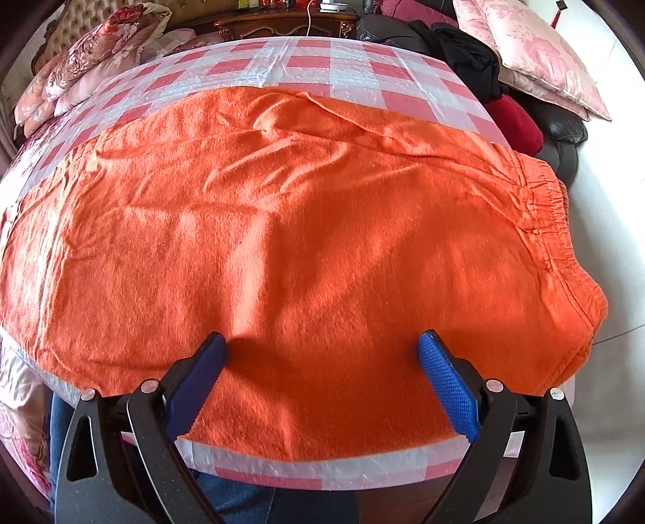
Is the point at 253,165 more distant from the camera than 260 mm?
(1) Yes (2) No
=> (2)
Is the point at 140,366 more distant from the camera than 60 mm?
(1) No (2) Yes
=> (2)
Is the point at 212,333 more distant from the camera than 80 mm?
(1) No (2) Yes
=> (2)
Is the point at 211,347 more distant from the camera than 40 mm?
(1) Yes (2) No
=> (1)
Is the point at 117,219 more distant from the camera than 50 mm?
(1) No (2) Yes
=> (2)
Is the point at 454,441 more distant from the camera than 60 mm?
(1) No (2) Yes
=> (2)
